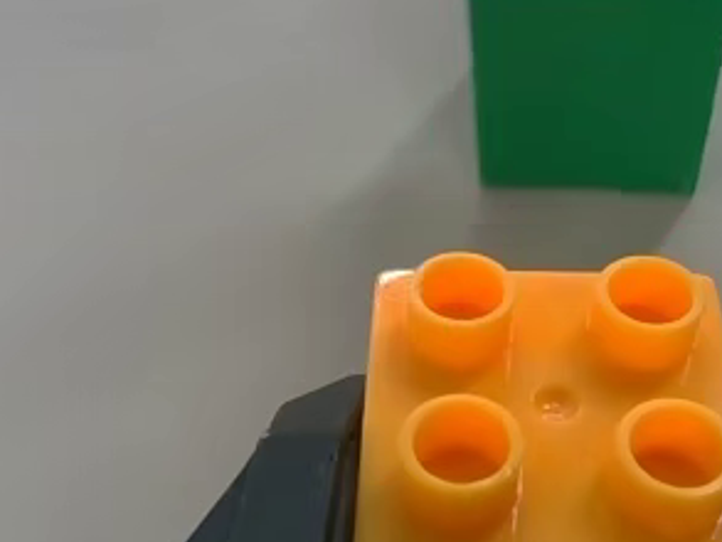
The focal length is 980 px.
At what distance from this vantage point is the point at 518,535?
6.9 cm

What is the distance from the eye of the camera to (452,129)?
0.497ft

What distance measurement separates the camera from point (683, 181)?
13.4 cm

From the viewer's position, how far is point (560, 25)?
0.119 metres

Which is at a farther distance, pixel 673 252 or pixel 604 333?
pixel 673 252

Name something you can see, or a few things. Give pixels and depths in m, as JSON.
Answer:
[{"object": "orange cube", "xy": [560, 489], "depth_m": 0.072}]

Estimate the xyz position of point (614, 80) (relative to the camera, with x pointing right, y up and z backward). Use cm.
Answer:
(3.3, 2.5, -12.4)

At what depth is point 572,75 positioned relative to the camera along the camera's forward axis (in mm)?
125

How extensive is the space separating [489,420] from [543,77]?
0.068 metres

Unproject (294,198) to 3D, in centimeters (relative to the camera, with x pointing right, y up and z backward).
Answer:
(-1.0, 1.1, -14.8)

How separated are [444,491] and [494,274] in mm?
23

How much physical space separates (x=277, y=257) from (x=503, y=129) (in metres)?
0.037

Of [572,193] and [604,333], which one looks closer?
[604,333]

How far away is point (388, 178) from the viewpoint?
5.81 inches

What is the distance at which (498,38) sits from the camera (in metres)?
0.122

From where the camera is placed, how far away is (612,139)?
0.133 meters

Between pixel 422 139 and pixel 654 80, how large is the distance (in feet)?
0.131
